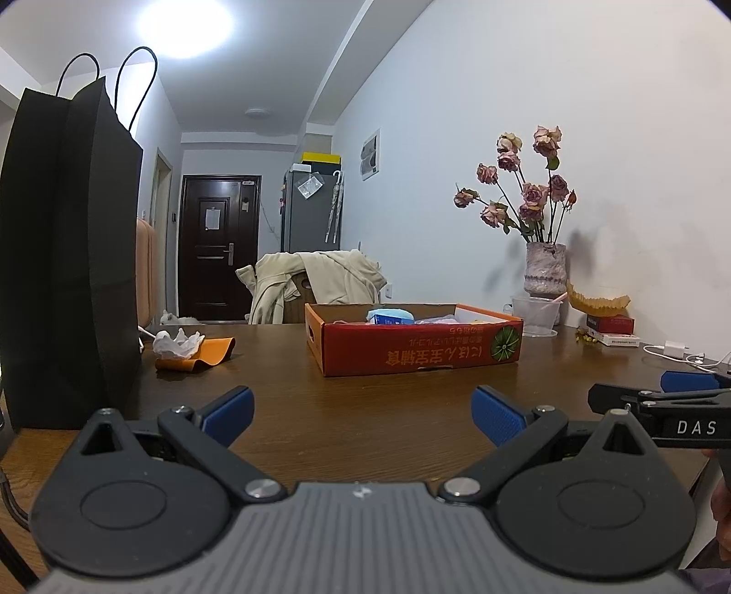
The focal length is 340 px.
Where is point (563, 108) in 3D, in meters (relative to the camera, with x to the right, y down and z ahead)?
(0.640, -0.638, 0.831)

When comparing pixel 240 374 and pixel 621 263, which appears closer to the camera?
pixel 240 374

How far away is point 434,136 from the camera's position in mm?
1625

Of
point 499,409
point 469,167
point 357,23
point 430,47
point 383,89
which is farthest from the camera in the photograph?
point 383,89

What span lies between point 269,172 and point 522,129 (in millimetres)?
4229

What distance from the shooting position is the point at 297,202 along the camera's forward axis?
10.333 feet

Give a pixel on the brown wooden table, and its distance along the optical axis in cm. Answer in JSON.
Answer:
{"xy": [366, 411], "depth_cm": 34.0}

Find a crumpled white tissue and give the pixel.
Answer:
(176, 343)

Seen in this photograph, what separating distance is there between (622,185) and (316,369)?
0.89 meters

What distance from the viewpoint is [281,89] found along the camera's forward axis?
3.00 meters

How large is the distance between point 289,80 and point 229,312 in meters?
3.15

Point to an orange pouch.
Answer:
[200, 353]

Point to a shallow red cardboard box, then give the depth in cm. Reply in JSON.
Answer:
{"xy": [413, 353], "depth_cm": 46.5}

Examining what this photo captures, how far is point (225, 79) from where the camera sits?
263.9 centimetres

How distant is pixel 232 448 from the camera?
9.65 inches

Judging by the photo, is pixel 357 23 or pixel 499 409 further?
pixel 357 23

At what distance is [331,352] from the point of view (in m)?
0.43

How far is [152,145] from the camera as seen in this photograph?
266.6 centimetres

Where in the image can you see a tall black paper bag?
(69, 255)

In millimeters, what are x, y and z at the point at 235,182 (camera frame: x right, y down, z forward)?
(-1867, -1768, 4430)

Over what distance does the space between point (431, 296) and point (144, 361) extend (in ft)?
4.80

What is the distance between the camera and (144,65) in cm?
199.7
